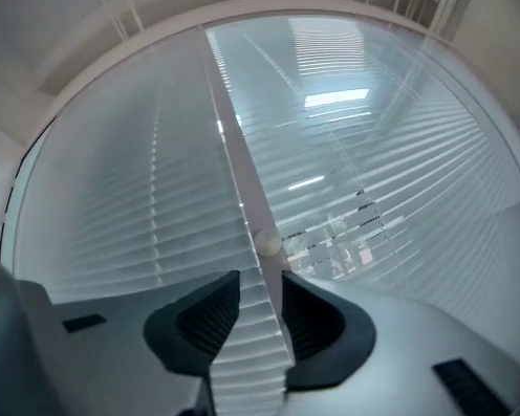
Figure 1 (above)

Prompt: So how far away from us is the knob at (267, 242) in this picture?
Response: 17.4 cm or so.

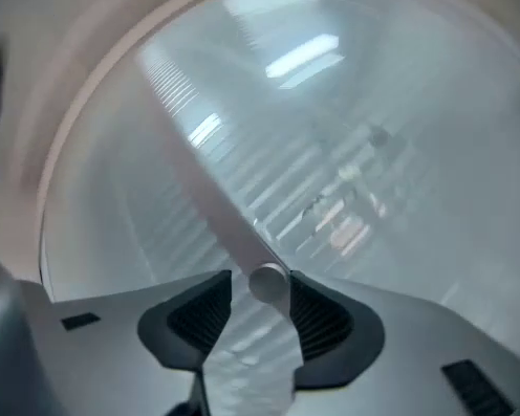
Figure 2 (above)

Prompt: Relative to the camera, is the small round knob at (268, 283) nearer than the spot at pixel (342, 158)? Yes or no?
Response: Yes

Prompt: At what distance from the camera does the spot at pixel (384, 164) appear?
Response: Around 15.3 cm.

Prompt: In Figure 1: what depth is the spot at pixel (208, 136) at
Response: Depth: 27.8 cm.

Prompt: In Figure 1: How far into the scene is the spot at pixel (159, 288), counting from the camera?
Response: Estimated at 20.7 cm.

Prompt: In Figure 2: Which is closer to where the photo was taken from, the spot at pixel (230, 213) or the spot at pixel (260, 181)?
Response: the spot at pixel (230, 213)

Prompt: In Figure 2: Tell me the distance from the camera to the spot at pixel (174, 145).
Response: Close to 19.2 cm.

